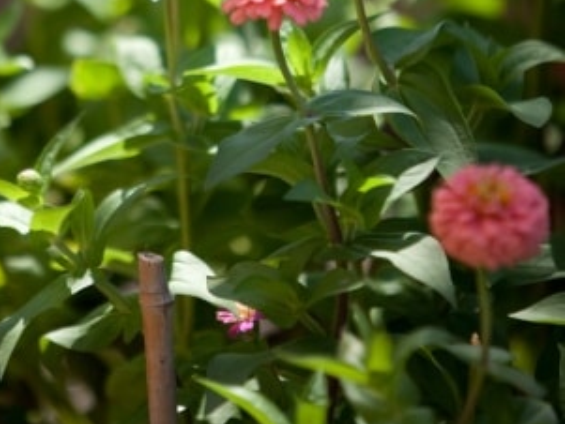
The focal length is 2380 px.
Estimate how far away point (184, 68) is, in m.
1.514
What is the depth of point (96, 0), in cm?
190.3
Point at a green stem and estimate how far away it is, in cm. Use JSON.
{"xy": [177, 113], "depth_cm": 150.0}
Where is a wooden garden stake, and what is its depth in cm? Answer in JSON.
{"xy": [158, 357], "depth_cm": 132.1}
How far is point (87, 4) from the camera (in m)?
1.900
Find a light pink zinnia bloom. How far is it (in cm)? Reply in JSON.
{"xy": [488, 216], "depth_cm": 118.3}
